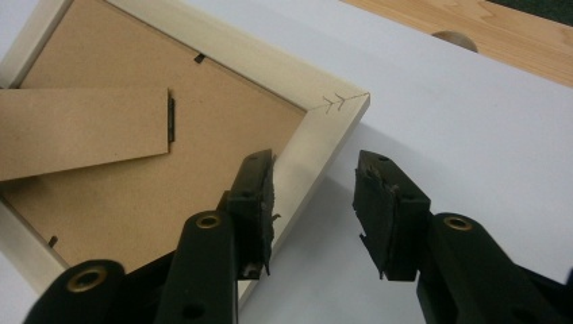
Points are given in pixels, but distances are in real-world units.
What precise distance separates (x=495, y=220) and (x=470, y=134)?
0.067 m

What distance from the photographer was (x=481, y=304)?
4.7cm

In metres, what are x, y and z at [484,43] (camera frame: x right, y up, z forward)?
(0.195, 0.116, 0.286)

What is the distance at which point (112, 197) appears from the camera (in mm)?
178

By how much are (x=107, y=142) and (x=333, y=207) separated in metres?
0.147

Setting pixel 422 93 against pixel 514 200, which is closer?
pixel 514 200

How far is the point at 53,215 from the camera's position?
187 millimetres

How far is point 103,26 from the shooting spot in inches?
7.89

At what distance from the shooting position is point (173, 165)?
0.171 meters

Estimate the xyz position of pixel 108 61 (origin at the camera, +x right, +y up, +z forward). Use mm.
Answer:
(-118, 67, 194)

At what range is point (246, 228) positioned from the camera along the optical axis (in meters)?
0.073

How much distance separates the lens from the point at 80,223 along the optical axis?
181 millimetres

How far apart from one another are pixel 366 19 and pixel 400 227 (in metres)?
0.266

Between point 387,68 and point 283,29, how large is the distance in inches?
4.22

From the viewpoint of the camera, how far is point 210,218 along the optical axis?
2.76 inches

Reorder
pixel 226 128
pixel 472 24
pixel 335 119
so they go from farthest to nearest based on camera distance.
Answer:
1. pixel 472 24
2. pixel 226 128
3. pixel 335 119

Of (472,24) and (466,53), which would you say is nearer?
(466,53)

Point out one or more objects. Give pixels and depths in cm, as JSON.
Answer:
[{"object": "backing board", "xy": [203, 147], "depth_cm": 16.7}]
